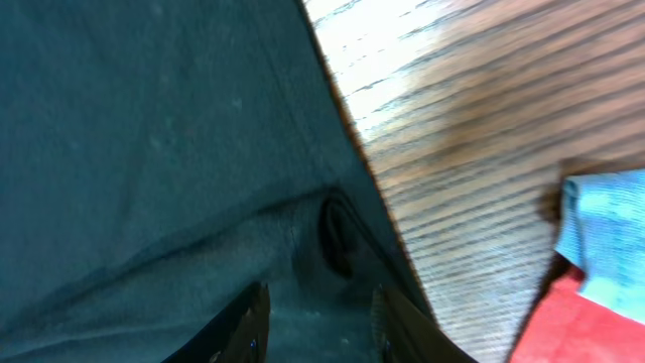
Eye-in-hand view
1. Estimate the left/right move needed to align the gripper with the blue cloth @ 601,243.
Close to 0.086 metres right.
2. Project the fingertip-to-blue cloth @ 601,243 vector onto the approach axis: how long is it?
Around 0.010 metres to go.
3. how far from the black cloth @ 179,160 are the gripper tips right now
The black cloth @ 179,160 is 0.097 metres away.
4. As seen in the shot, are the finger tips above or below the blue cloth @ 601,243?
The finger tips appear below the blue cloth @ 601,243 in the shot.
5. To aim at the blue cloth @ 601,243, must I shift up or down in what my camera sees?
Up, in its own frame.
